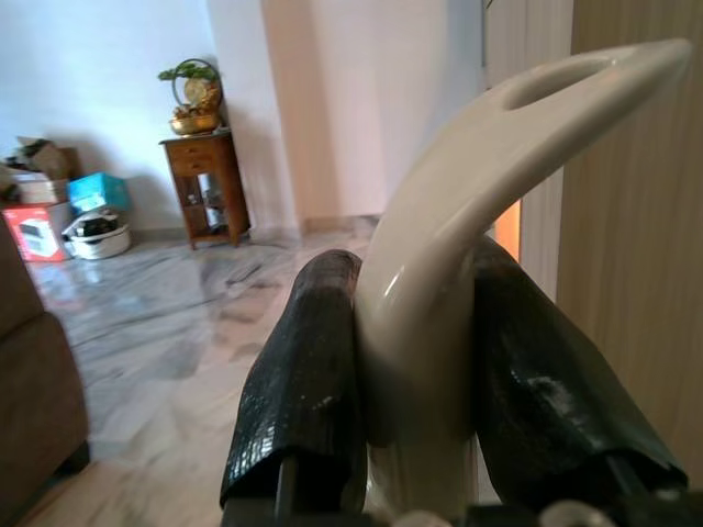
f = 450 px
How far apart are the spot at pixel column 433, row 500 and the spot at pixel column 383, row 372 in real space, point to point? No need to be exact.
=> 28 millimeters
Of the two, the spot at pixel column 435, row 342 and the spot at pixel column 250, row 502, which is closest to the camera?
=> the spot at pixel column 435, row 342
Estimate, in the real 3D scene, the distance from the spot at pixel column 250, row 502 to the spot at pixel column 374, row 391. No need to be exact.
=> 37 millimeters
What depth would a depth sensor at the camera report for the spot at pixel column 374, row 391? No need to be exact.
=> 70 millimeters
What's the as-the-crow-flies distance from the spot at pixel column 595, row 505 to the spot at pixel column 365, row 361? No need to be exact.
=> 48 millimeters
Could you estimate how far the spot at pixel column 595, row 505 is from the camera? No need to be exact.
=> 76 millimeters
